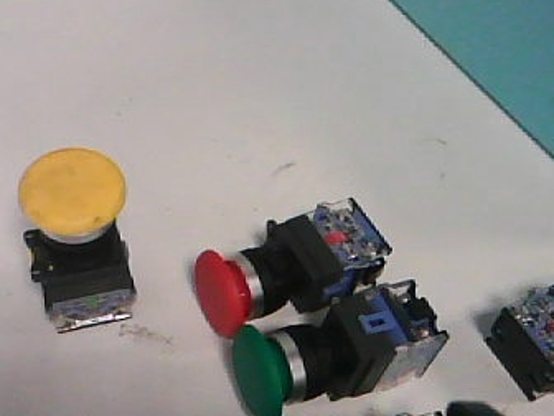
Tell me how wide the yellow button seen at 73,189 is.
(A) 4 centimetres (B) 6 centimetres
(A)
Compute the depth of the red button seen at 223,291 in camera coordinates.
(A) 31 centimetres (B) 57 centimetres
(A)
